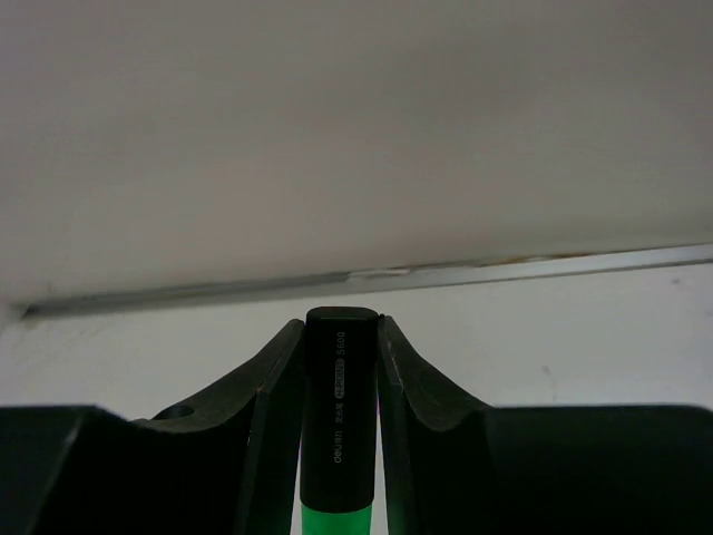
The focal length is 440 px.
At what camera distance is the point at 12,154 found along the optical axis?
0.482 meters

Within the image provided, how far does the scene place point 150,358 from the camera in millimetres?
605

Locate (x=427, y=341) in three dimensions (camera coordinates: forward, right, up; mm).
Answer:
(513, 80, -82)

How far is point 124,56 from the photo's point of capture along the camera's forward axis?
0.383 m

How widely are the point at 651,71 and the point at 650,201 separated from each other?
15.5cm

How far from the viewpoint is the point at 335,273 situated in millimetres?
610

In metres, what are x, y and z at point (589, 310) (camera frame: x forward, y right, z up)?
(0.483, 0.255, -0.044)

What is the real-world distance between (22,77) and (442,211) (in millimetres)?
434

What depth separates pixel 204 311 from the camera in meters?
0.631

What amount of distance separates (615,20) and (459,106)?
130 millimetres

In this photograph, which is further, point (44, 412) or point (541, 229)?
point (541, 229)

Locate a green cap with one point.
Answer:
[337,523]

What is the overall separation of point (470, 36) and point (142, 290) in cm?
58.7

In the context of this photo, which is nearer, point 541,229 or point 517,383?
point 517,383

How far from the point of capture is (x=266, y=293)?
2.036ft

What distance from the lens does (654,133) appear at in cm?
40.0

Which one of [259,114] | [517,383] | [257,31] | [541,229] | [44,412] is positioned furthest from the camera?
[541,229]

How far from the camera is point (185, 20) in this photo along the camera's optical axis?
13.96 inches
